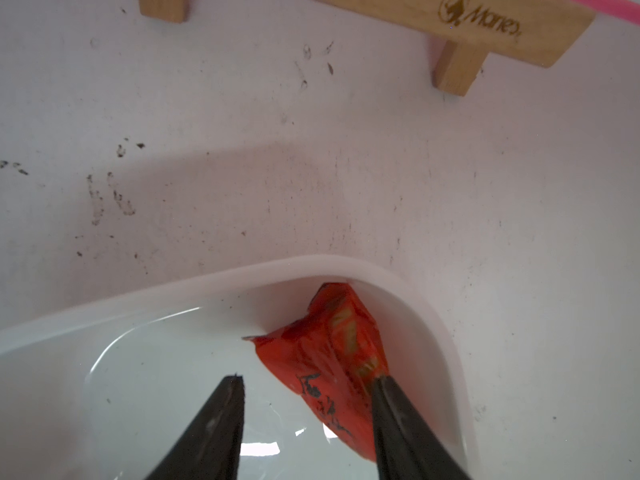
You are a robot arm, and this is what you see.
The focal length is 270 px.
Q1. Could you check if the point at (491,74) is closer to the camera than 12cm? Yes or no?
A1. no

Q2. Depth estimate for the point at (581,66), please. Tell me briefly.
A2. 19cm, roughly.

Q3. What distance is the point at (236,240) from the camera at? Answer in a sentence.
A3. The point at (236,240) sits about 14cm away.

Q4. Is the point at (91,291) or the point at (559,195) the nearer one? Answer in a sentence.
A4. The nearer one is the point at (91,291).

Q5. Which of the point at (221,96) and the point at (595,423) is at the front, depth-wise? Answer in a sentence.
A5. Pretty sure it's the point at (221,96).

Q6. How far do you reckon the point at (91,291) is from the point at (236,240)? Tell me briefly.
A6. Around 7cm.

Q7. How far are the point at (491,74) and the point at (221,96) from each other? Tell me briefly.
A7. About 16cm apart.

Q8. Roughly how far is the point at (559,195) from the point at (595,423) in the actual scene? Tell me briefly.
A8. Around 15cm.

